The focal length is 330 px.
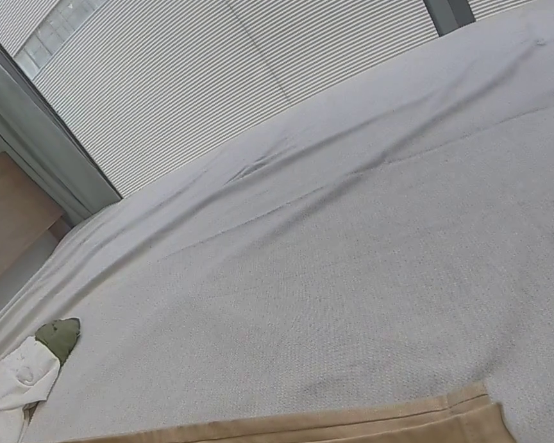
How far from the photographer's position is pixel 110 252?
681 millimetres

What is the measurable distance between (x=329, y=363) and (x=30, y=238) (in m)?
1.256

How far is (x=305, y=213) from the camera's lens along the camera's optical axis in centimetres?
41.6

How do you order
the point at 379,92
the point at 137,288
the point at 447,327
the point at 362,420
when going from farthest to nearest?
the point at 379,92, the point at 137,288, the point at 447,327, the point at 362,420

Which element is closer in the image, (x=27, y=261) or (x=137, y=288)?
(x=137, y=288)

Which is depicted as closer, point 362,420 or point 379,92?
point 362,420

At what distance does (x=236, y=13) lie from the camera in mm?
1029

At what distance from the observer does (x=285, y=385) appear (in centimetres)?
21.9

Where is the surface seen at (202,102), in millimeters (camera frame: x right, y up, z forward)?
(-236, 417, 1150)

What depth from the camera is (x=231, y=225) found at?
48.3 centimetres

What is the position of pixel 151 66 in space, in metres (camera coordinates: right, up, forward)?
(-0.396, 0.556, 1.090)

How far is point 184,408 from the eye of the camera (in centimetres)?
23.1

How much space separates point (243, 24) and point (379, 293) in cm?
105.0

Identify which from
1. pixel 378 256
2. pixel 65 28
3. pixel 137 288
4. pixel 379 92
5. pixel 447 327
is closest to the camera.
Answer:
pixel 447 327

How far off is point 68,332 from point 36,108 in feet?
3.509

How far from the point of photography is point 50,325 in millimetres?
409

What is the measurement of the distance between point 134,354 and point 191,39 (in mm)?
1060

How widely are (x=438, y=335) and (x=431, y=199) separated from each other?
6.17 inches

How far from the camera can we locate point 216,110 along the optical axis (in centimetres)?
116.2

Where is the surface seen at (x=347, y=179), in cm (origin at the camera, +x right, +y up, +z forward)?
(8.7, 5.2, 43.5)

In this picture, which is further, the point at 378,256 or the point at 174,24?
the point at 174,24

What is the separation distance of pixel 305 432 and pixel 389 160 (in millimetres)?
338

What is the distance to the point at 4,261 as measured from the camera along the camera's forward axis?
0.890m
